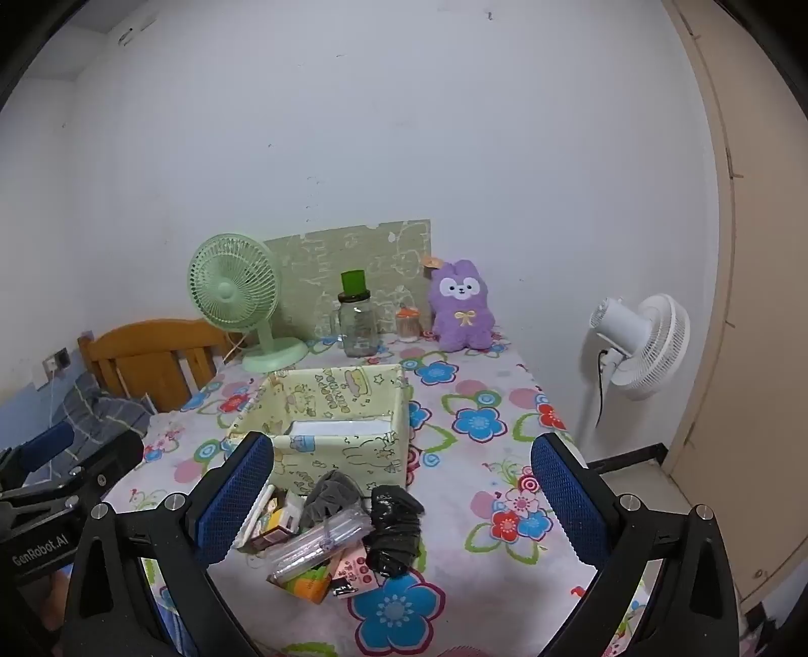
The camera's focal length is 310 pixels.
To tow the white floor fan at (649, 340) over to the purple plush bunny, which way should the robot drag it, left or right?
left
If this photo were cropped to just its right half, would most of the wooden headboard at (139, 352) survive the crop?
no
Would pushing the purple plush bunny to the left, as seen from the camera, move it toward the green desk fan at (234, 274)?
yes
